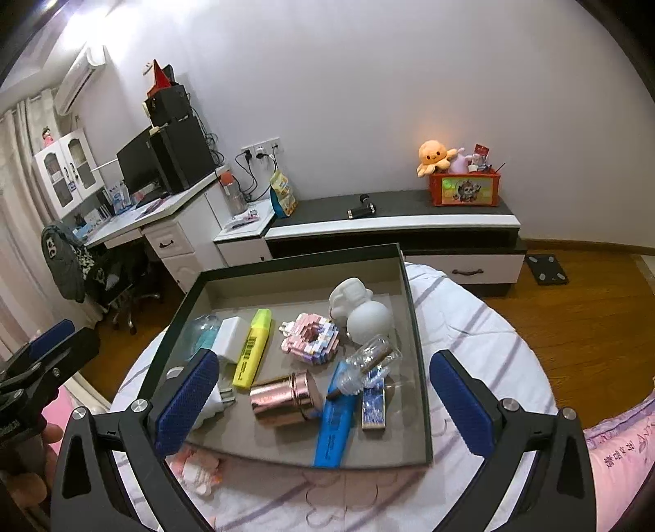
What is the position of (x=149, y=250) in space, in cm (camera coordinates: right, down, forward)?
(-155.3, -27.2, 187.3)

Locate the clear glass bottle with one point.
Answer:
(368, 364)

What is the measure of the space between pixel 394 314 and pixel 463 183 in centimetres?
95.4

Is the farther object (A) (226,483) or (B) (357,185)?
(B) (357,185)

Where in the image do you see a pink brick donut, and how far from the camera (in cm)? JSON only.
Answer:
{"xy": [311, 337], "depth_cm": 25.3}

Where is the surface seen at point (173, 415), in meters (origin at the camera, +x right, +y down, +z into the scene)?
(-0.050, 0.045, 0.065)

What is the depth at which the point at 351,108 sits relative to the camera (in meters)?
1.00

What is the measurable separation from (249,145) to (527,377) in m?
1.48

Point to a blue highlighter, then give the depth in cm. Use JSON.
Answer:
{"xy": [336, 425], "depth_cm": 18.5}

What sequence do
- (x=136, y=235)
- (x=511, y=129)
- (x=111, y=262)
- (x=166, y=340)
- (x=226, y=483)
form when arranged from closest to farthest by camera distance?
(x=226, y=483)
(x=166, y=340)
(x=511, y=129)
(x=136, y=235)
(x=111, y=262)

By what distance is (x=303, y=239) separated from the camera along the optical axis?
1143 millimetres

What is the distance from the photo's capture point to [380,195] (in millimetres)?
1219

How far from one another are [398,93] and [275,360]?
3.967 ft

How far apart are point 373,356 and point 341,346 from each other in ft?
0.21

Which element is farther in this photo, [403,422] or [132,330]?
[132,330]

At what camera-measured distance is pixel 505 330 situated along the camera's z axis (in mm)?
220

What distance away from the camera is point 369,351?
0.20 meters

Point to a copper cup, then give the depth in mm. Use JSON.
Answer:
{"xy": [287, 399], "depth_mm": 184}

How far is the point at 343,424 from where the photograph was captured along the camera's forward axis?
185 mm

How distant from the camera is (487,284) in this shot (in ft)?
3.40

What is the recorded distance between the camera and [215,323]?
12.50 inches
